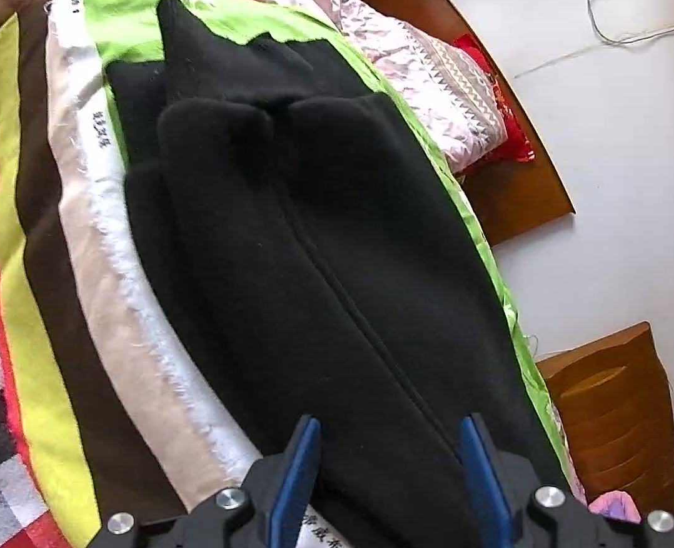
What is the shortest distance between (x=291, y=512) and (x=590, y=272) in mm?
1794

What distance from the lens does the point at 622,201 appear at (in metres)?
1.330

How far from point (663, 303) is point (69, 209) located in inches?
78.64

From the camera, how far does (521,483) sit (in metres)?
0.068

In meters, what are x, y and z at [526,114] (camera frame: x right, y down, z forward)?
(0.777, -0.722, 1.424)

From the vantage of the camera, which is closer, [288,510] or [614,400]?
[288,510]

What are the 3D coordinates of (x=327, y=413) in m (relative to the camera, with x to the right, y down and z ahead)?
(-0.004, 0.045, 0.121)

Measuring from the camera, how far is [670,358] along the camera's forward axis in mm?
1323

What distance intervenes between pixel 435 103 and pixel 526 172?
1.985 ft

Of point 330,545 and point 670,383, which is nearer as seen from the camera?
point 330,545

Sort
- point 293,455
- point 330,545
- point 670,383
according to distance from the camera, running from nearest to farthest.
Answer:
point 293,455
point 330,545
point 670,383

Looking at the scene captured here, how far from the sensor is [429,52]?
119.7cm

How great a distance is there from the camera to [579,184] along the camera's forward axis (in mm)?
1405

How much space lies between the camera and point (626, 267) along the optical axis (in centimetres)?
137.8

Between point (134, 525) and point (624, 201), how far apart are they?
6.035ft

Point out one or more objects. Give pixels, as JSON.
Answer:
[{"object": "bright green cloth", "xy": [136, 12]}, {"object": "black fleece pants", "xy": [294, 268]}]

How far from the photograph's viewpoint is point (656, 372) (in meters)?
1.292

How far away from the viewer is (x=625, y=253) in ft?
4.481
